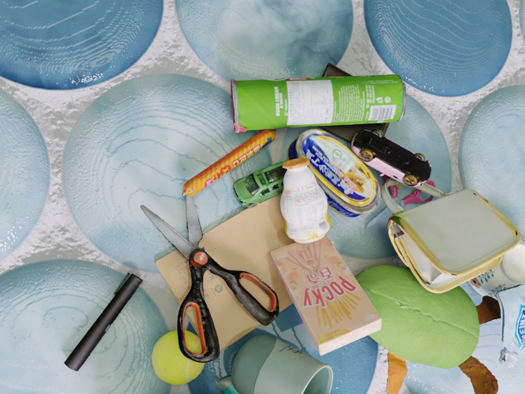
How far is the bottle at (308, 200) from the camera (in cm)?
66.7
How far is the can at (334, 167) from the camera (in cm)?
71.3
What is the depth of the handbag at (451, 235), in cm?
70.9
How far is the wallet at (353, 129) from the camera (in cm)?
75.1
